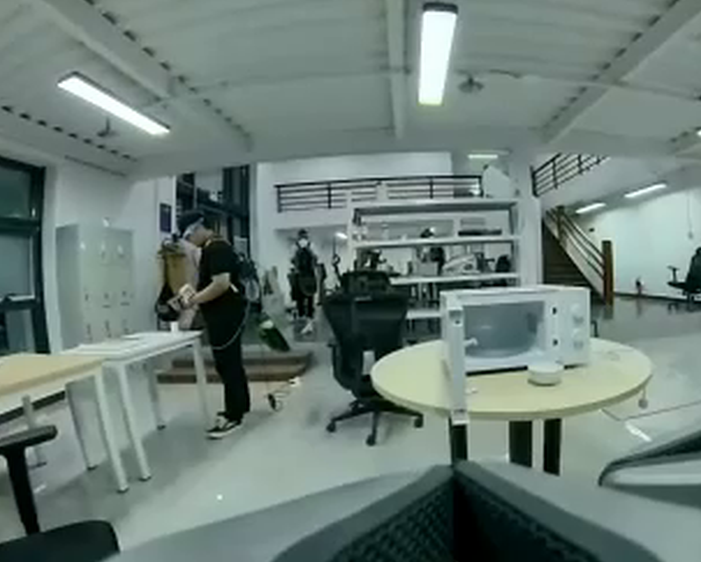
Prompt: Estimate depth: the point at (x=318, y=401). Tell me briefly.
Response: The z-distance from the camera to the point at (x=318, y=401) is 3.12 m.

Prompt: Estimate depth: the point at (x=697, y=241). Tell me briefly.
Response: The z-distance from the camera to the point at (x=697, y=241) is 3.94 m.

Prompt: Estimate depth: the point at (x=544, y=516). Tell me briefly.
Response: The z-distance from the camera to the point at (x=544, y=516) is 0.06 m.

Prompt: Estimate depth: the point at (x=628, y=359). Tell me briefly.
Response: The z-distance from the camera to the point at (x=628, y=359) is 0.95 m.

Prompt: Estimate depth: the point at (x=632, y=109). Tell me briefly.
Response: The z-distance from the camera to the point at (x=632, y=109) is 2.99 m.

